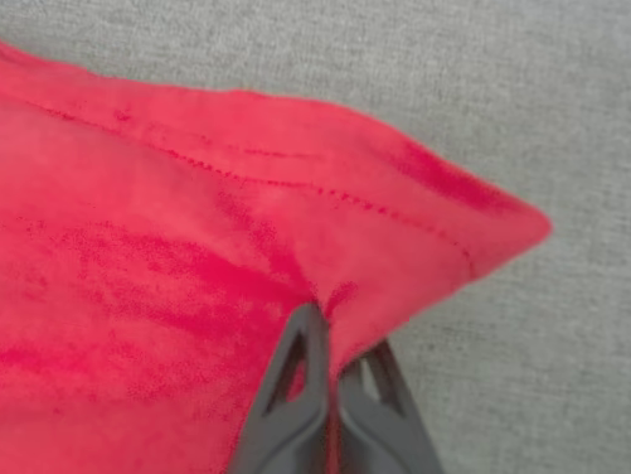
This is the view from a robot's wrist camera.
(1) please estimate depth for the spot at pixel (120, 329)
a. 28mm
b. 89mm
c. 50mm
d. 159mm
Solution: d
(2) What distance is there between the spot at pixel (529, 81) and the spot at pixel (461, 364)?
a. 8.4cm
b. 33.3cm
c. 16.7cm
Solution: a
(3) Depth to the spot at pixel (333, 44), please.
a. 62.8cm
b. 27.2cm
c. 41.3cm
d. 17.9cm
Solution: d
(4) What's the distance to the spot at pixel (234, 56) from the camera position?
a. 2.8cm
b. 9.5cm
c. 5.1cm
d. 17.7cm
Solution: d
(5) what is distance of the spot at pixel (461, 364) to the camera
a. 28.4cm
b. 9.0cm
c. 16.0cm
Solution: c
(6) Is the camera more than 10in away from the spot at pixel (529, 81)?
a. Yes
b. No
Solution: b
